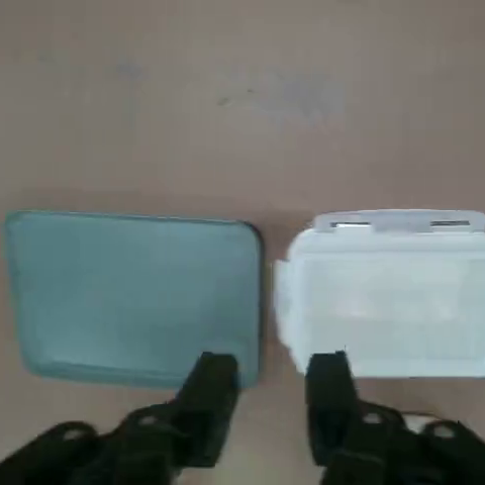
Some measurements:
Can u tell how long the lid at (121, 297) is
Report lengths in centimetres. 35.3 cm
